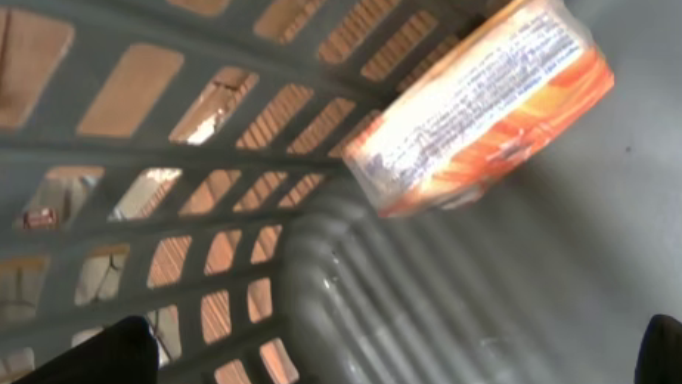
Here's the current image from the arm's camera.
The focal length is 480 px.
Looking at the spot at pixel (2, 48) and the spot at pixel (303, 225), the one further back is the spot at pixel (303, 225).
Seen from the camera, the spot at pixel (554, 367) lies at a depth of 171 millimetres.
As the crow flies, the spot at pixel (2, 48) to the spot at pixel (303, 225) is 139 millimetres.
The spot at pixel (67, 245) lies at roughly 131 millimetres from the camera.
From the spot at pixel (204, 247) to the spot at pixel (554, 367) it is 133 millimetres.
